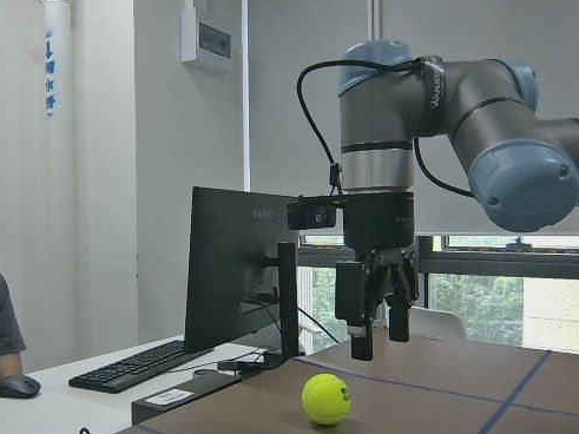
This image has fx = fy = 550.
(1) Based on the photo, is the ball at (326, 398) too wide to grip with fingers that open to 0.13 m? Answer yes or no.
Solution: no
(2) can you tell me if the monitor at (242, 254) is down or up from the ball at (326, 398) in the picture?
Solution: up
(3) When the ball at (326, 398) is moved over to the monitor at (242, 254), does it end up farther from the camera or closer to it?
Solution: farther
